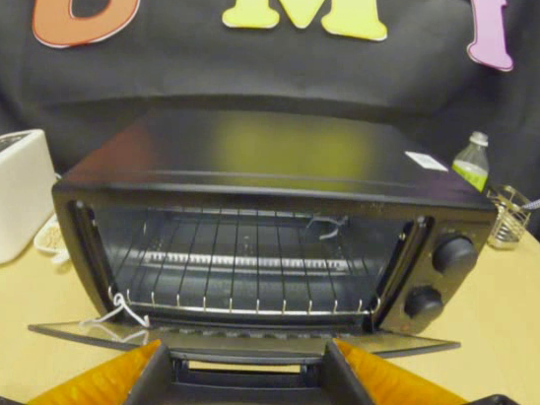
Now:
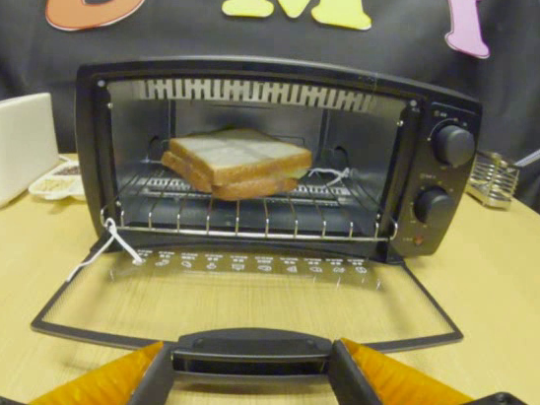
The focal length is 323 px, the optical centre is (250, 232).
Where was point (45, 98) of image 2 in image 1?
[40, 138]
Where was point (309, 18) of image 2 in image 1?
[319, 28]
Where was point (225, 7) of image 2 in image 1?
[225, 17]
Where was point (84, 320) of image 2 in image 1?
hidden
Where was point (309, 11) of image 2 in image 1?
[319, 20]
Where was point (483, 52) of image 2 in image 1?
[506, 65]
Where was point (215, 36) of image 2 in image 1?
[216, 52]
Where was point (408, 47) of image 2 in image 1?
[427, 61]
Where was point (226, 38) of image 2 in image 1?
[227, 53]
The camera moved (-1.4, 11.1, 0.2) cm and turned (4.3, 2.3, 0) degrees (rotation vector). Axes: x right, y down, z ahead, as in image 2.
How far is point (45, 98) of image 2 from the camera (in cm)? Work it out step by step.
In image 1: (40, 138)
Lens distortion: too large to triangulate
Estimated depth ≈ 40.7 cm
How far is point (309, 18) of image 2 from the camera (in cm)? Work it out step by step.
In image 1: (319, 28)
Lens distortion: too large to triangulate
Estimated depth ≈ 55.0 cm
